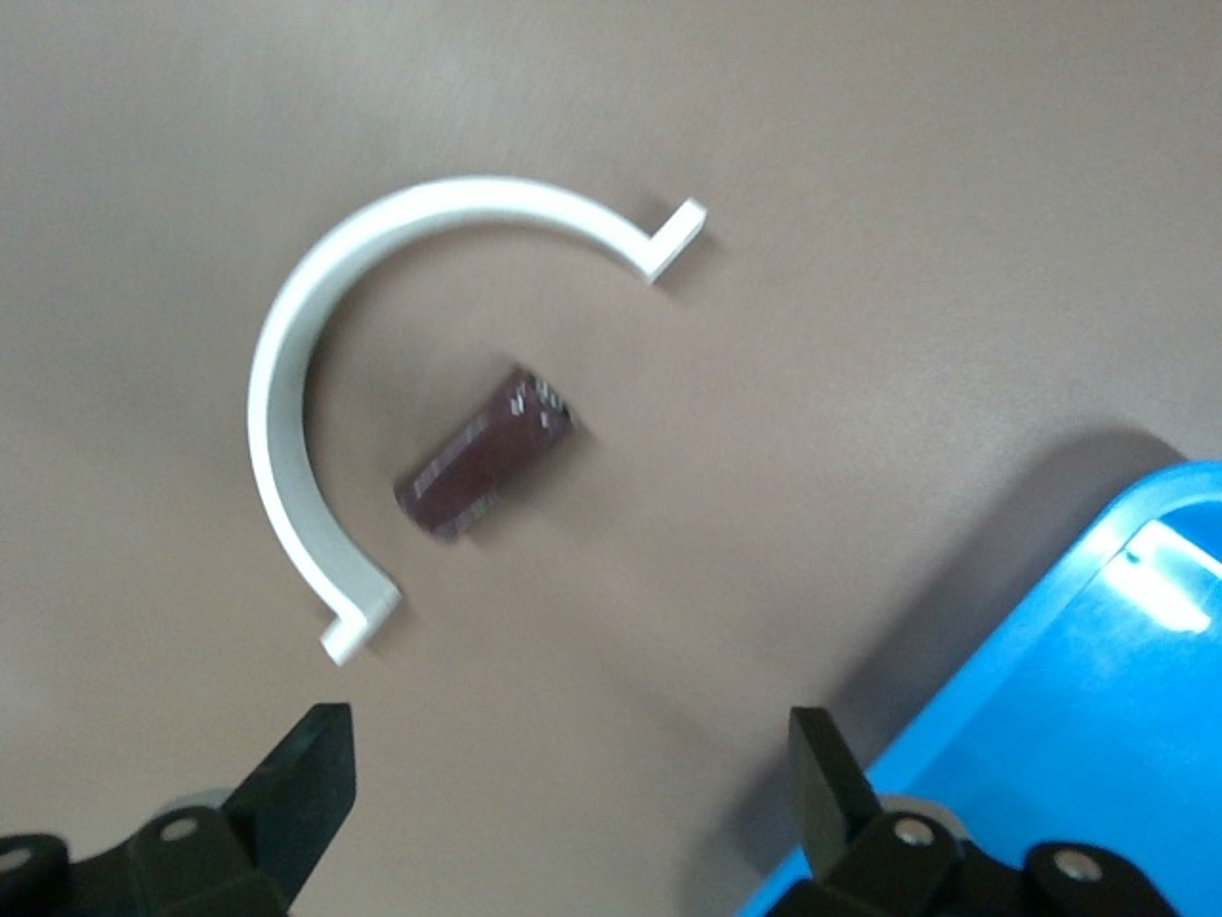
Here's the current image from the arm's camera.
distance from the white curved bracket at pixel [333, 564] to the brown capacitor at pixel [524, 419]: 4 inches
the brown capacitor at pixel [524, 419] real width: 1 inch
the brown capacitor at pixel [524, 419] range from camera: 9 inches
